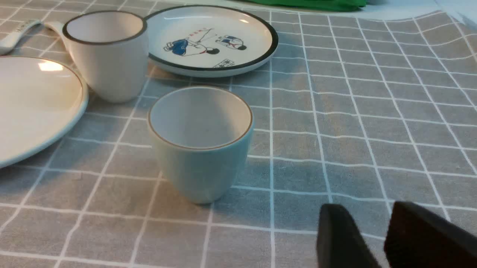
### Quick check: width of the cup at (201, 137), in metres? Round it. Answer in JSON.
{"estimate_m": 0.08}

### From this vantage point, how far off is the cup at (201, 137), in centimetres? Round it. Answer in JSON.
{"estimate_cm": 29}

